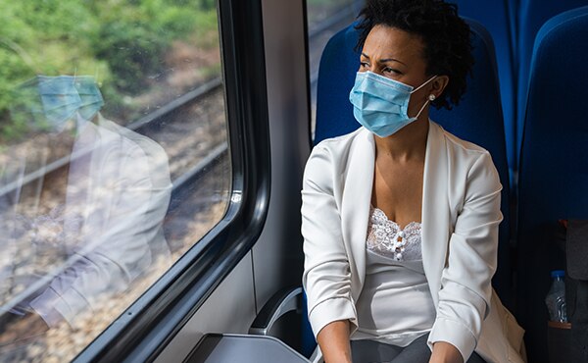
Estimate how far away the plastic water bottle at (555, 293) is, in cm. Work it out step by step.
Edge pixels: (553, 270), (557, 322)
Actual size ≈ 13.5 cm
Size in the image = sqrt((557 - 553)^2 + (322 - 270)^2) = 52 px
Focal length ≈ 690 px
Depth = focal length * actual size / size in the image = 690 * 13.5 / 52 = 179.1 cm
